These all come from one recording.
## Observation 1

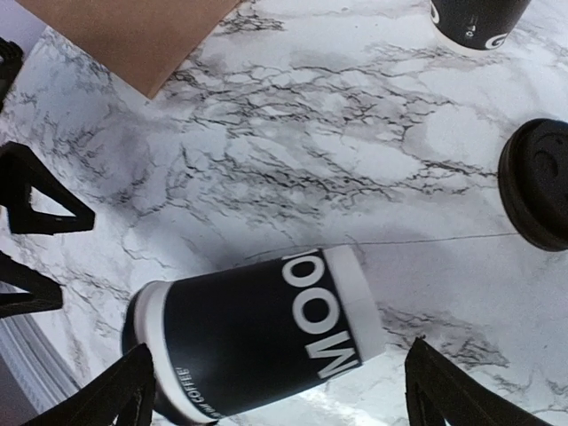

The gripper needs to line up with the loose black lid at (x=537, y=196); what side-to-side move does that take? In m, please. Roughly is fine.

Right 0.15 m.

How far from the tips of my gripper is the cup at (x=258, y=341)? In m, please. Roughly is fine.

0.03 m.

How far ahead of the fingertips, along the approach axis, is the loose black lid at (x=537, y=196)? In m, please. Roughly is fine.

0.06 m.

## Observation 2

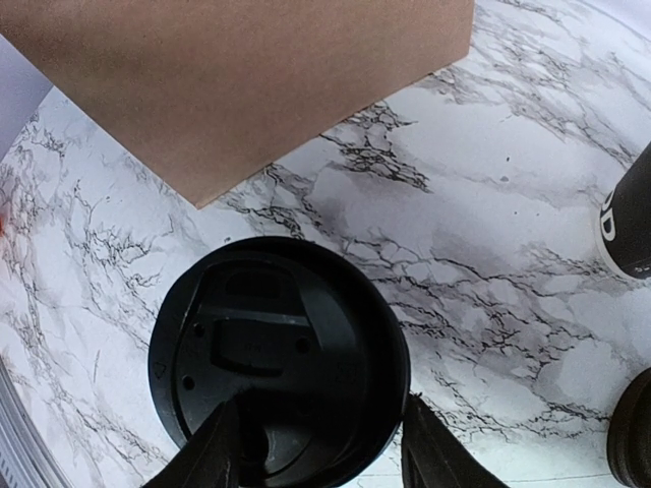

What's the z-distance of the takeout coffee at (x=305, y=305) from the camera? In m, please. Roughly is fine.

0.10 m.

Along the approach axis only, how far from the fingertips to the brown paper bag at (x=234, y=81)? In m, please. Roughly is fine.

0.15 m.

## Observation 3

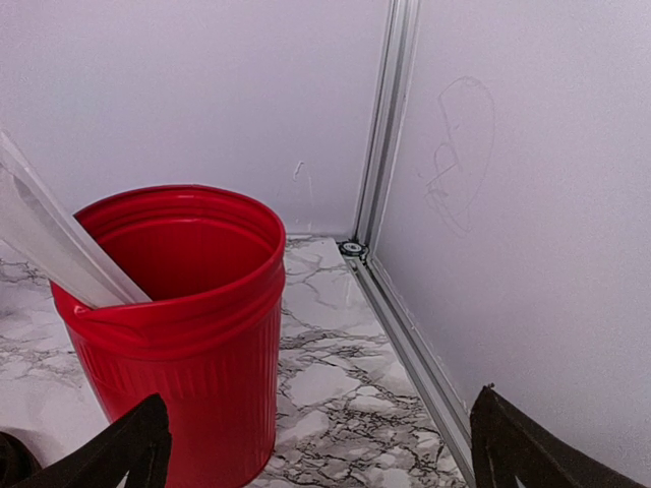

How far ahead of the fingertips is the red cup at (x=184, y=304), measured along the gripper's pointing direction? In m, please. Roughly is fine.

0.02 m.

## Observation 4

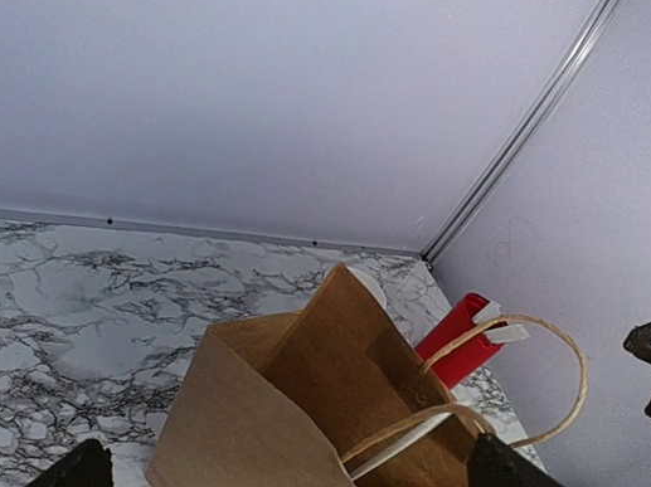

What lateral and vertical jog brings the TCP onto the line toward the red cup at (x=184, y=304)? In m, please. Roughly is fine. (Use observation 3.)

Left 0.04 m, then up 0.03 m.

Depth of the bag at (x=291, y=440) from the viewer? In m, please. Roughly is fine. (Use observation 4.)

0.20 m.

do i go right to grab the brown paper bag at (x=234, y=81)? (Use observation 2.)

No.

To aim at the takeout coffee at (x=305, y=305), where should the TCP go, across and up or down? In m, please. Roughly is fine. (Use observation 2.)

Left 0.00 m, then up 0.03 m.

